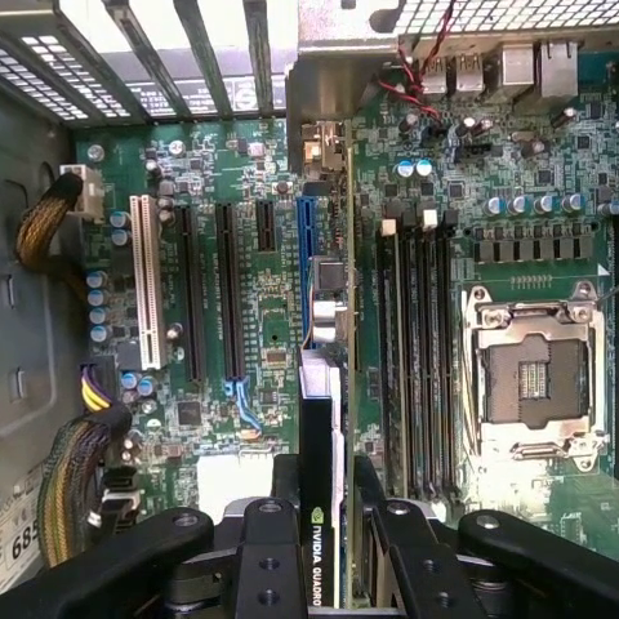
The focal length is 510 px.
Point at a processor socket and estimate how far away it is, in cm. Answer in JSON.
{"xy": [534, 355], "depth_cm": 26.5}
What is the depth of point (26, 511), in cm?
21.2
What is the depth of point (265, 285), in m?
0.262
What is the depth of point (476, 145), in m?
0.250
